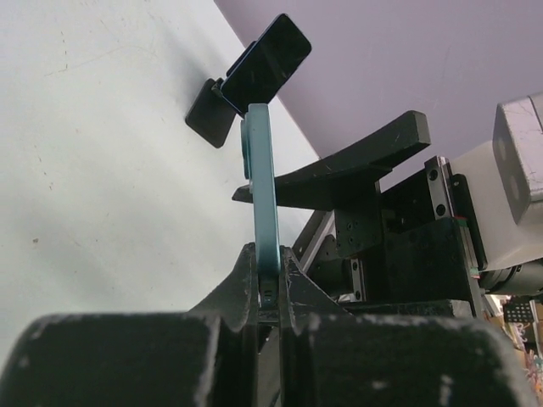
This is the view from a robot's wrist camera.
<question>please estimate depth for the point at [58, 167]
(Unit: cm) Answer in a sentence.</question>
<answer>That's 35.0 cm.</answer>
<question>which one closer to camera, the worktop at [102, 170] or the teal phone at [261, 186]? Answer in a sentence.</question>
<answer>That would be the teal phone.</answer>
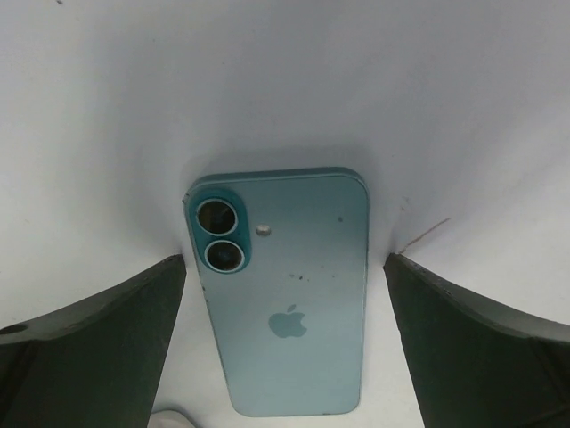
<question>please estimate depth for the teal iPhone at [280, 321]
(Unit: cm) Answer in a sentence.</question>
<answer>That's 16.8 cm.</answer>
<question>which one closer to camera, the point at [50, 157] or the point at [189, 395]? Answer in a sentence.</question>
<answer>That would be the point at [50, 157].</answer>
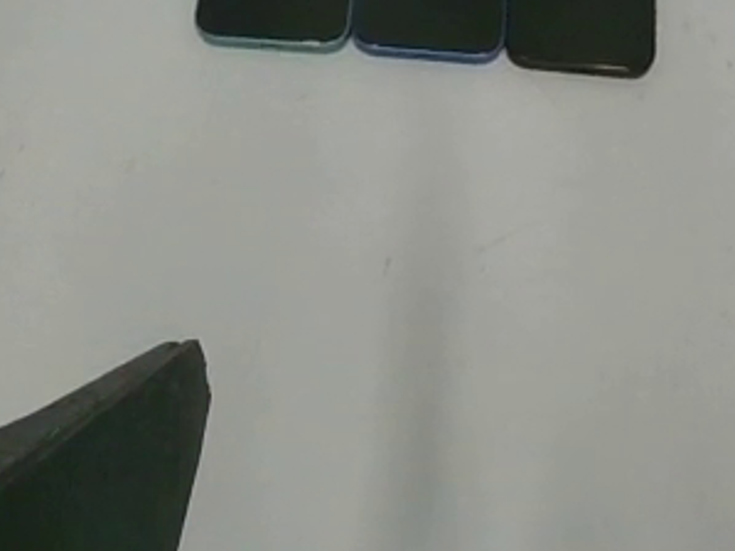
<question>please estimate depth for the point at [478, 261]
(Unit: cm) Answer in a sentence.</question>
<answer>That's 40.7 cm.</answer>
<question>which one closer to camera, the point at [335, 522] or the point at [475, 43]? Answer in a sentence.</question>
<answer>That would be the point at [335, 522].</answer>
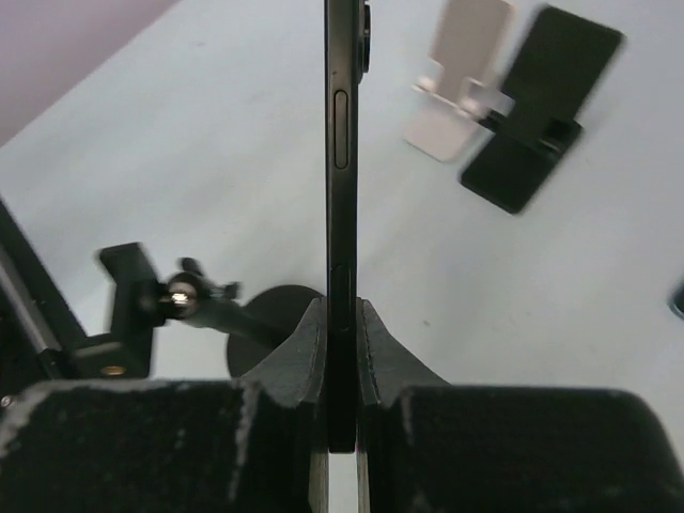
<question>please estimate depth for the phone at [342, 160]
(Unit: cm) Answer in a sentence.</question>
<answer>That's 10.3 cm.</answer>
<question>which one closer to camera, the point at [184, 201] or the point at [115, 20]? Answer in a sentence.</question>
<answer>That would be the point at [184, 201].</answer>
